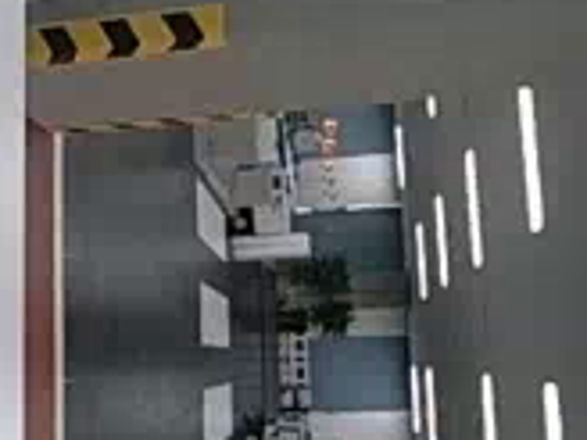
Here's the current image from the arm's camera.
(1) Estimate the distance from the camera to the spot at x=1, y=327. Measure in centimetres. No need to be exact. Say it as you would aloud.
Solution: Fifty-five centimetres
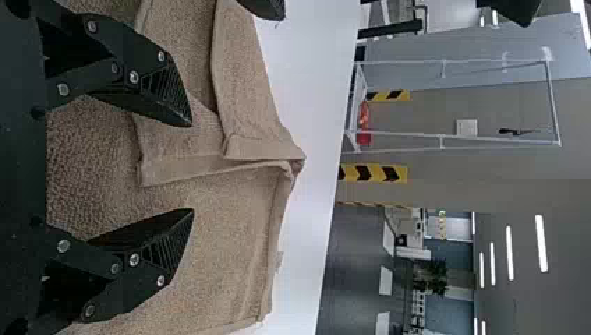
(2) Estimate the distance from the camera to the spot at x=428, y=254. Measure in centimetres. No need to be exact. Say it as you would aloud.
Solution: Eight hundred thirty-five centimetres
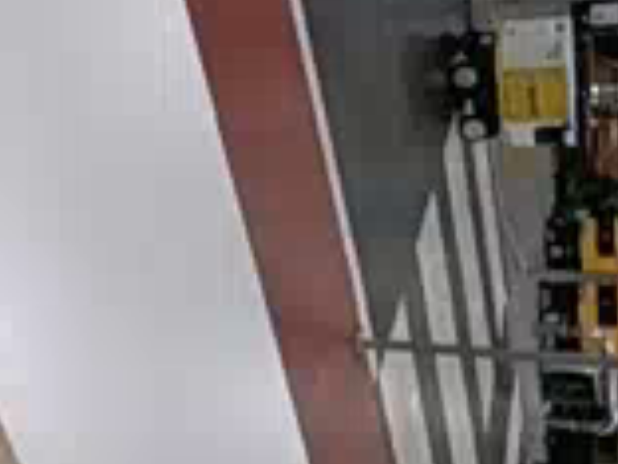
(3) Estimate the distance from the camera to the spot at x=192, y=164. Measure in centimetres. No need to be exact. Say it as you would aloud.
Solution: Thirty-eight centimetres
